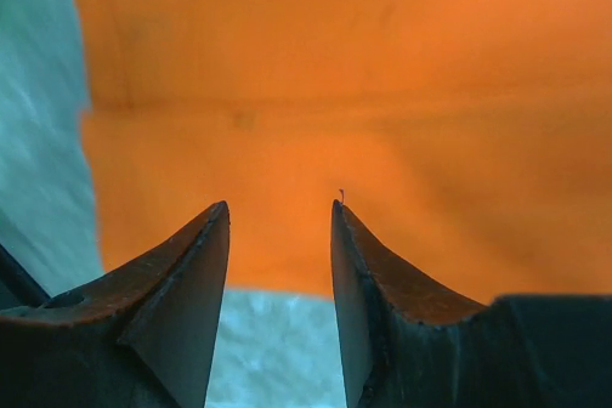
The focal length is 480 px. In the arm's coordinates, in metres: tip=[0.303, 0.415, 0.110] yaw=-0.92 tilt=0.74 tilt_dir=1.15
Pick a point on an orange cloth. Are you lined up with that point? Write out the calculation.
Orange cloth: at (437, 43)
Spot straight below the gripper: (356, 156)
Error right in the picture ≈ 0.034 m
Error up in the picture ≈ 0.052 m
Picture right, in the arm's axes = (cos(yaw), sin(yaw)) = (cos(-0.92), sin(-0.92)) = (0.606, -0.796)
Picture up, in the arm's axes = (-sin(yaw), cos(yaw)) = (0.796, 0.606)
Move = error right × picture right + error up × picture up = 0.034 × (0.606, -0.796) + 0.052 × (0.796, 0.606) = (0.062, 0.004) m
Target = tip + move = (0.303, 0.415) + (0.062, 0.004) = (0.365, 0.419) m
Length of the move = √(0.062² + 0.004²) = 0.062 m
Lined up (within 0.02 m)? 0.062 ≥ 0.02, so no
